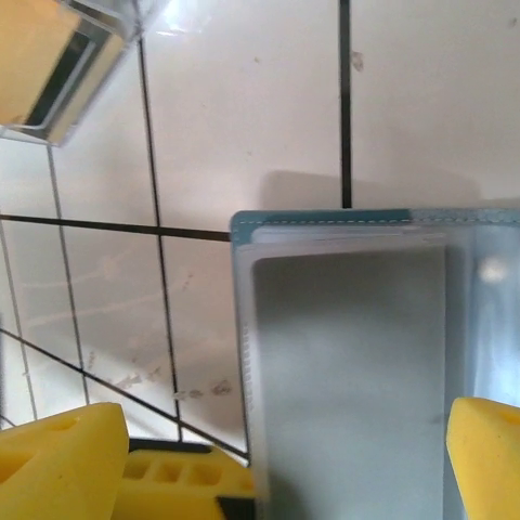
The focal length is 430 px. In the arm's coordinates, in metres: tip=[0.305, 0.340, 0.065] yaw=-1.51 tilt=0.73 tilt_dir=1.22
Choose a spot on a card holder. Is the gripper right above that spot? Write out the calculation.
Card holder: at (379, 316)
Where the gripper would land: (356, 373)
Gap right in the picture ≈ 0.004 m
Gap up in the picture ≈ 0.015 m
Picture right, in the arm's axes = (cos(yaw), sin(yaw)) = (cos(-1.51), sin(-1.51)) = (0.061, -0.998)
Picture up, in the arm's axes = (-sin(yaw), cos(yaw)) = (0.998, 0.061)
Move = gap right × picture right + gap up × picture up = 0.004 × (0.061, -0.998) + 0.015 × (0.998, 0.061) = (0.015, -0.003) m
Goal = tip + move = (0.305, 0.340) + (0.015, -0.003) = (0.320, 0.337) m
Length of the move = √(0.015² + (-0.003)²) = 0.015 m
Lined up (within 0.02 m)? 0.015 < 0.02, so yes
